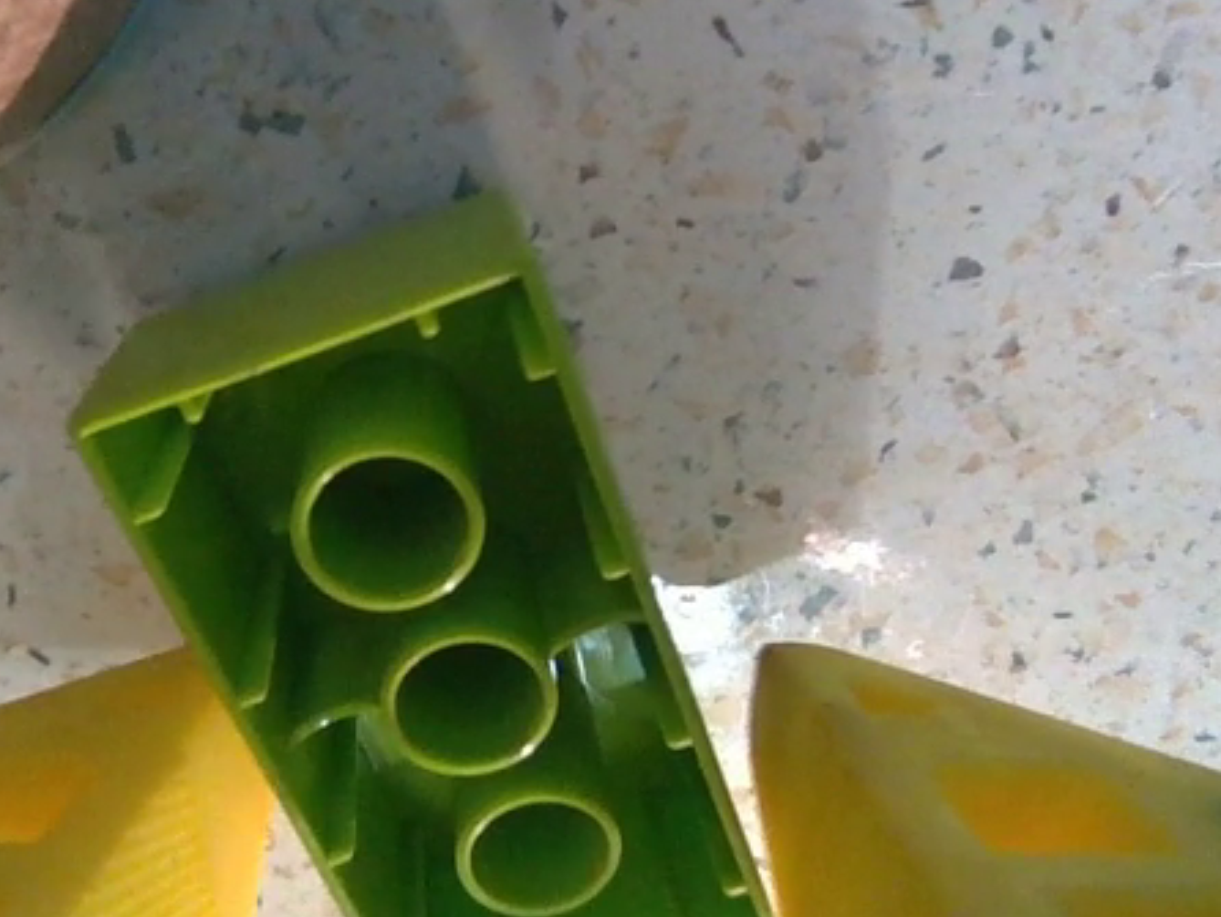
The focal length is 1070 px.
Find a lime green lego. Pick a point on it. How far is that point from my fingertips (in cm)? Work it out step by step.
Where the fingertips would meet: pixel (512, 699), depth ≈ 9.3 cm
Lime green lego: pixel (537, 828), depth ≈ 8.9 cm
Forward = object depth − fingertip depth = 8.9 − 9.3 = -0.4 cm
Right of the fingertips ≈ 0.2 cm
Down from the fingertips ≈ 0.9 cm
Total distance = √(forward² + right² + down²) = √((-0.4)² + 0.2² + 0.9²) = 1.0 cm
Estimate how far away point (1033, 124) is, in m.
0.089
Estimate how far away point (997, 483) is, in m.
0.101
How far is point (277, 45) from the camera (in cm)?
8.2
